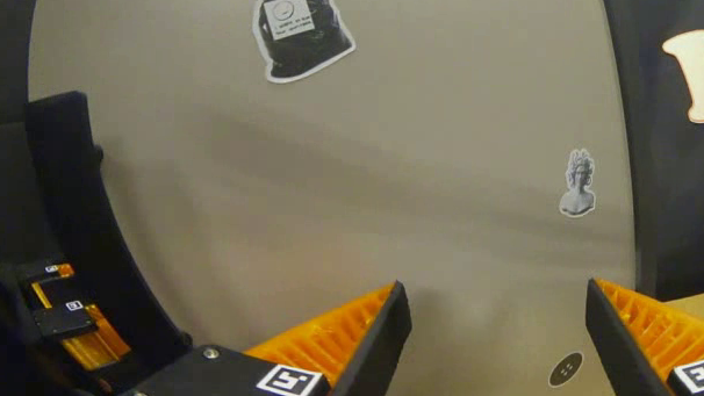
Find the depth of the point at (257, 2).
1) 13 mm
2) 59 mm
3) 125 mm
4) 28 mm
3)
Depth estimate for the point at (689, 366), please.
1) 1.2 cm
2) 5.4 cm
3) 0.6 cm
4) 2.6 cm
2)
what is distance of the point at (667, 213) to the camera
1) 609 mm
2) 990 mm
1)
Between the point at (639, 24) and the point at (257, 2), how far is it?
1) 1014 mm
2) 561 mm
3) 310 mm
1)
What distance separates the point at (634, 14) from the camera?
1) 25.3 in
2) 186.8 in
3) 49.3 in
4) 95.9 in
1)
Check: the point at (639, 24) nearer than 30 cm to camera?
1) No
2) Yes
1)
